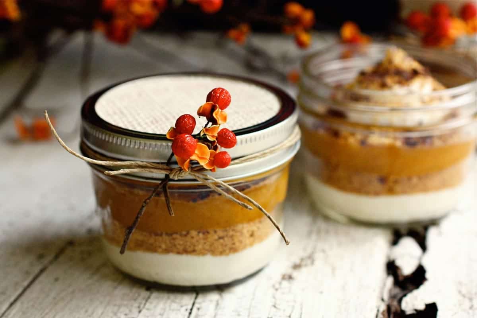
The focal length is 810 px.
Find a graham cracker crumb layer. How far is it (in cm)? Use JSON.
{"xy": [195, 237], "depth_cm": 32.8}
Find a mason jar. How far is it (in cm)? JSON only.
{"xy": [195, 207], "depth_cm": 32.3}
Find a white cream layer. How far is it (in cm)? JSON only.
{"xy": [194, 263], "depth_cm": 33.3}
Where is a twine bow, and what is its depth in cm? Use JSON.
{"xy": [180, 175], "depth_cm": 30.9}
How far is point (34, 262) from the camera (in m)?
0.365
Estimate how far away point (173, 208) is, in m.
0.322
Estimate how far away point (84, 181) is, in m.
0.445
